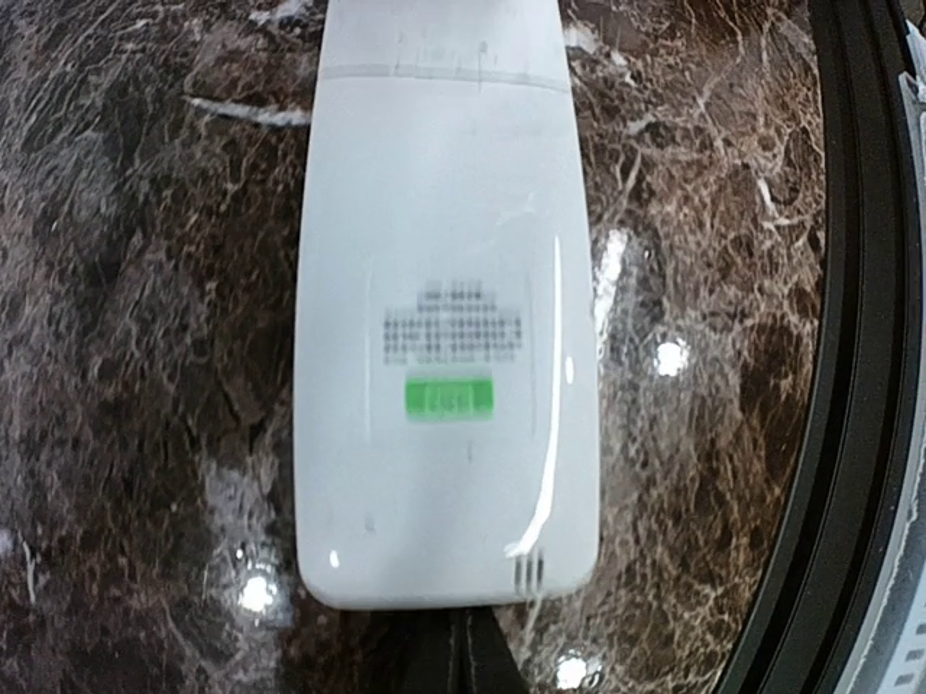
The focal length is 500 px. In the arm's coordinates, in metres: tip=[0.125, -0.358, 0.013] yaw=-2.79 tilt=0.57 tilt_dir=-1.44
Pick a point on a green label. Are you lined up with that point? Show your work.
Green label: at (436, 401)
Going straight down, the gripper lands at: (460, 606)
Gap right in the picture ≈ -0.007 m
Gap up in the picture ≈ 0.043 m
Picture right, in the arm's axes = (cos(yaw), sin(yaw)) = (cos(-2.79), sin(-2.79)) = (-0.939, -0.344)
Picture up, in the arm's axes = (-sin(yaw), cos(yaw)) = (0.344, -0.939)
Move = gap right × picture right + gap up × picture up = -0.007 × (-0.939, -0.344) + 0.043 × (0.344, -0.939) = (0.021, -0.038) m
Target = tip + move = (0.125, -0.358) + (0.021, -0.038) = (0.146, -0.396) m
Length of the move = √(0.021² + (-0.038)²) = 0.043 m
Lined up (within 0.02 m)? 0.043 ≥ 0.02, so no
